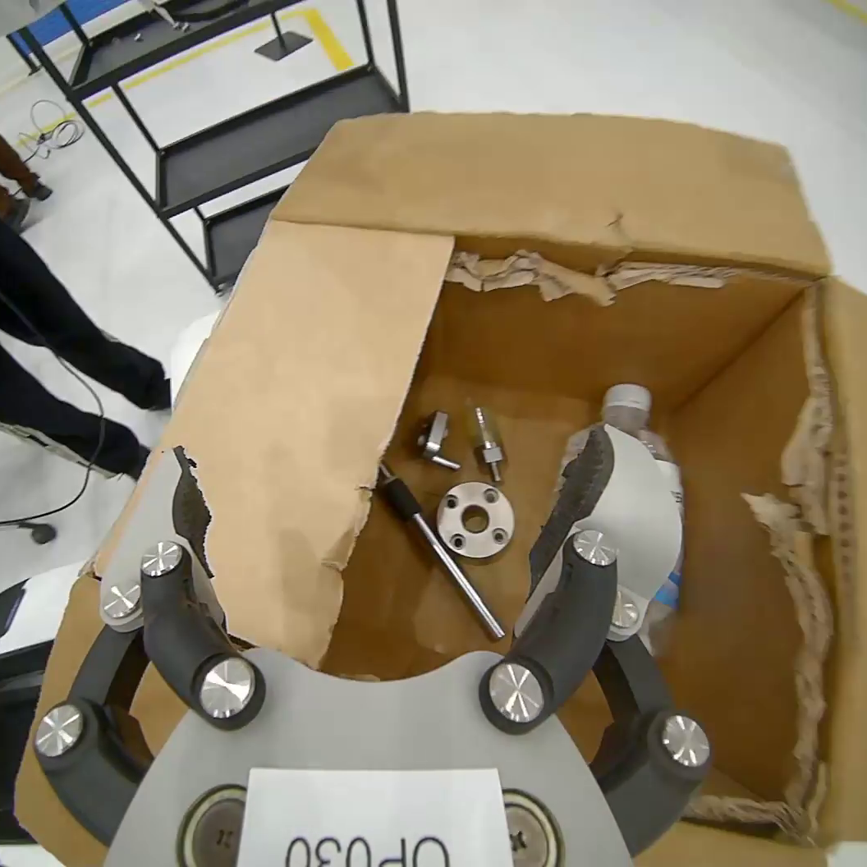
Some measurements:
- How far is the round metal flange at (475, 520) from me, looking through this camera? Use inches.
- 12.2 in.
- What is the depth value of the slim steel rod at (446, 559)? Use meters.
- 0.293 m.
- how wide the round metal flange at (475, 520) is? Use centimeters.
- 6.0 cm.
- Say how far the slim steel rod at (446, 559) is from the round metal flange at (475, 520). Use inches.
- 1.5 in.
